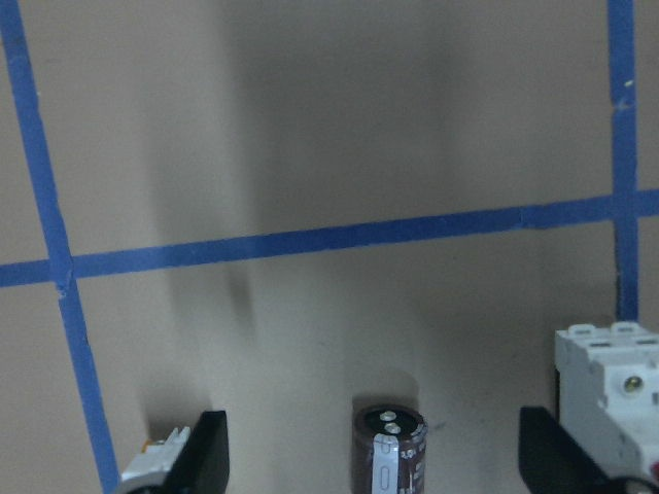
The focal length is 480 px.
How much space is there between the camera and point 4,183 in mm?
202

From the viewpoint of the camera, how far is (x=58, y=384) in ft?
0.71

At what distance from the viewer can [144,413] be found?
218 mm

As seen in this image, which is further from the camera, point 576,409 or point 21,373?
point 21,373

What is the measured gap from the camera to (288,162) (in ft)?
0.65

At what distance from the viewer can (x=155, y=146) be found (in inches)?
7.81

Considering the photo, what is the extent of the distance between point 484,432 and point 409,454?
0.05m

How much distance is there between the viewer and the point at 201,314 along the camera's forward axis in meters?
0.21

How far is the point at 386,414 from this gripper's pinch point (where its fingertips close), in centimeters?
5.1

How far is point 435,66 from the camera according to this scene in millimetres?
190

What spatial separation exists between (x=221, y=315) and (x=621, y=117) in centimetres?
18.6

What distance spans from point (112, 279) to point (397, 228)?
126mm

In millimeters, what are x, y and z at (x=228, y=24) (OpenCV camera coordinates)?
(-42, -89, 190)

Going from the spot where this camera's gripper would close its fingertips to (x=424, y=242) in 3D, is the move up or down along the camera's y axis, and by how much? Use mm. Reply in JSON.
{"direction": "up", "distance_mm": 60}

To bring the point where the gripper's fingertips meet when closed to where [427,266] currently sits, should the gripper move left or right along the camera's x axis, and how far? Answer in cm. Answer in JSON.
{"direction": "right", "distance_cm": 2.8}

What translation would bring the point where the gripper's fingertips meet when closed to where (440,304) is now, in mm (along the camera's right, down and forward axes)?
(34, -33, 47)

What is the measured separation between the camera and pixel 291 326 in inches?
8.28

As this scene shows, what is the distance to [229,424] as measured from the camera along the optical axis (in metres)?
0.22

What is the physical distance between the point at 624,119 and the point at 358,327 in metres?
0.14

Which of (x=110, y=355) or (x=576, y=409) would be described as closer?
(x=576, y=409)

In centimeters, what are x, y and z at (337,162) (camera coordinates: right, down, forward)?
(0.1, -3.5, 19.8)

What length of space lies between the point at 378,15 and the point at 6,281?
7.66 inches

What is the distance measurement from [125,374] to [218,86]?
134 mm

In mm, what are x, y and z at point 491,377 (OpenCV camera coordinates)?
(70, 58, 212)
